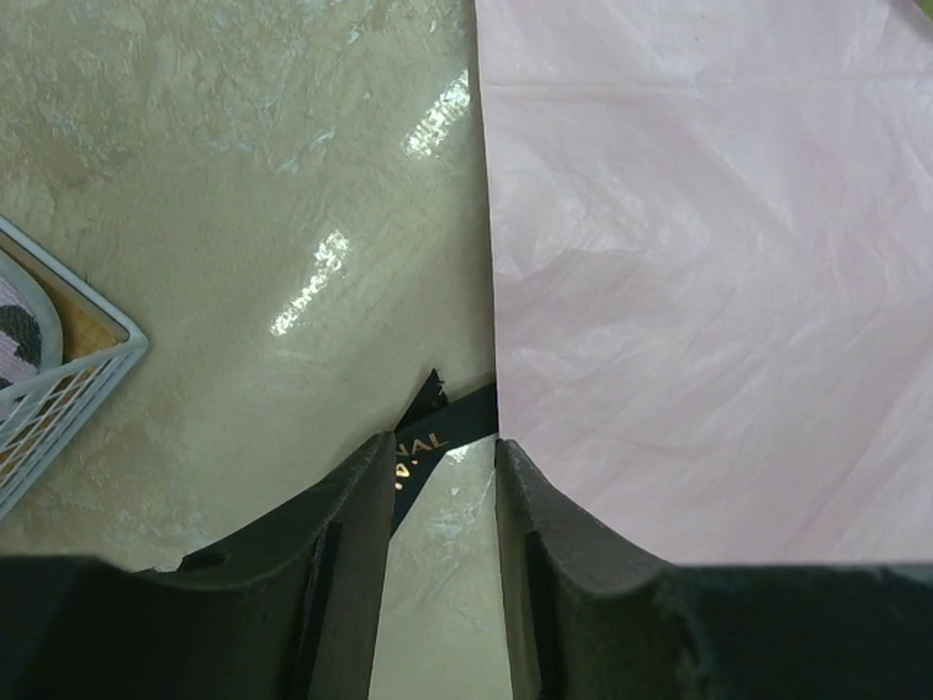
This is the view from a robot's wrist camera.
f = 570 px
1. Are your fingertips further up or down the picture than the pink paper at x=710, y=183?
down
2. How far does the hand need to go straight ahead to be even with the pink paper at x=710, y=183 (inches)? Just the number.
4.6
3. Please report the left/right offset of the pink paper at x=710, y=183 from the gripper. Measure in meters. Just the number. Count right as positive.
0.101
